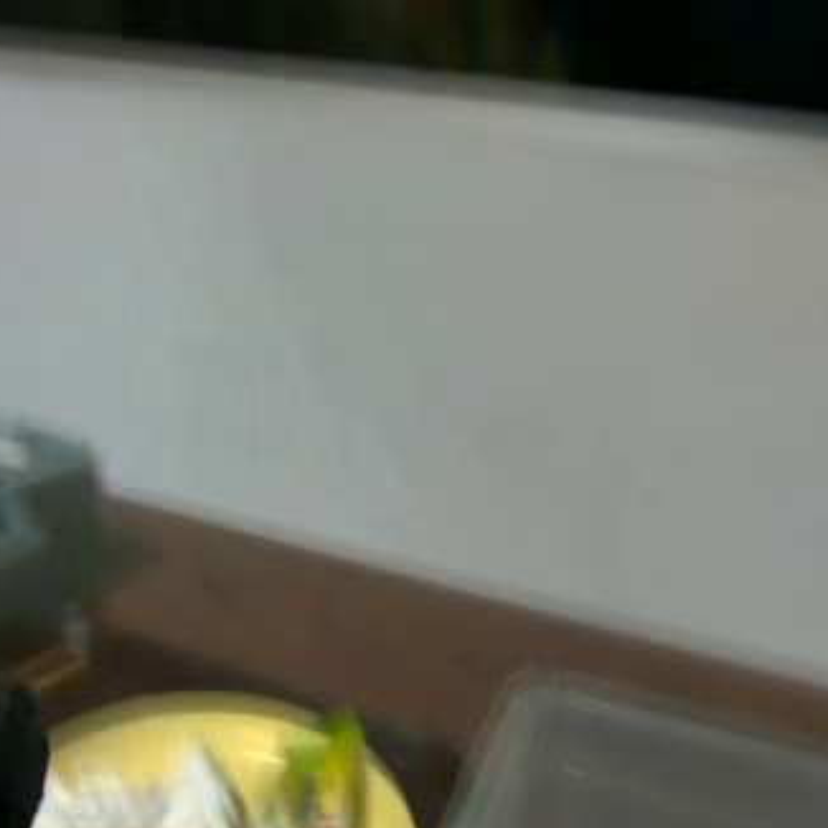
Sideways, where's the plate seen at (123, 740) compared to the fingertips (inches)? 6.3 in to the left.
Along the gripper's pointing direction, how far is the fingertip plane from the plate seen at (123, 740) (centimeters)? ~24.0 cm.
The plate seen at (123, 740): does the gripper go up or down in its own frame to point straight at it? Down.
